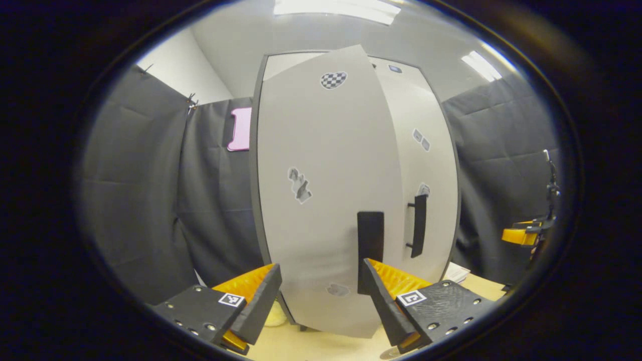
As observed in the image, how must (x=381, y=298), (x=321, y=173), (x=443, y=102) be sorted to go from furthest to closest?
1. (x=443, y=102)
2. (x=321, y=173)
3. (x=381, y=298)

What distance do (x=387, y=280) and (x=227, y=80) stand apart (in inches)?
111.04

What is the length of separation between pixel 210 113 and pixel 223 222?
0.787m

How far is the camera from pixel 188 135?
69.8cm

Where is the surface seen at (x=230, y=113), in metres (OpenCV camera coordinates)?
(-0.573, -0.502, 0.812)

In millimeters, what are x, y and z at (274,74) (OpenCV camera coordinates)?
(-122, -321, 316)

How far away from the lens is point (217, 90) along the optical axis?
1.539m

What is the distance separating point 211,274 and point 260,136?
894mm

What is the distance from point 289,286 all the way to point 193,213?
704 mm

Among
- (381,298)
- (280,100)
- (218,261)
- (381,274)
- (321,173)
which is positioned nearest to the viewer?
(381,298)

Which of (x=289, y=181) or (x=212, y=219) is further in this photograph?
(x=212, y=219)

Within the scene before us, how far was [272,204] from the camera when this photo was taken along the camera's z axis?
0.285 m

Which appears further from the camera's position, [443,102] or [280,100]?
[443,102]

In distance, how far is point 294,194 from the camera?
0.263 m

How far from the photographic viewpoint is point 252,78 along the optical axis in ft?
5.799

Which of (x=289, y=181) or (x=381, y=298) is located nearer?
(x=381, y=298)

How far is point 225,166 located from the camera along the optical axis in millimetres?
752

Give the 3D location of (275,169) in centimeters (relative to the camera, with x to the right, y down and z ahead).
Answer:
(-8.3, -2.9, 28.2)

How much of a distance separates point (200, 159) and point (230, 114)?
0.374 meters

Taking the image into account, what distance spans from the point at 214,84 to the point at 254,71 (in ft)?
1.957

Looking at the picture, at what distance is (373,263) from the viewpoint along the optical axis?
5.06 inches

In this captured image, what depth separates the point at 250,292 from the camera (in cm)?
7.9

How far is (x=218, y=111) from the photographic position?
78.9 centimetres
